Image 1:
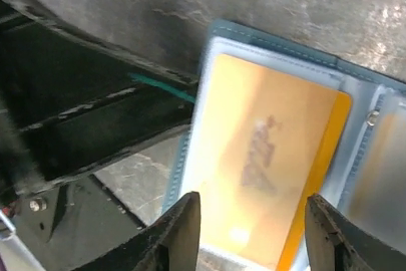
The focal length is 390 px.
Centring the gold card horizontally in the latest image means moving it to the left.
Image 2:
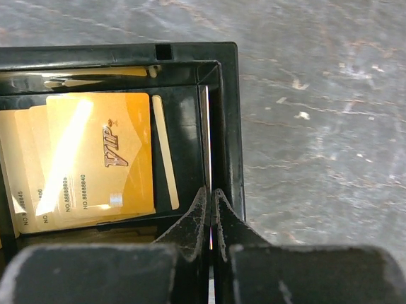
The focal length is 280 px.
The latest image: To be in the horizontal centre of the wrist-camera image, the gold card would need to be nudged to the right.
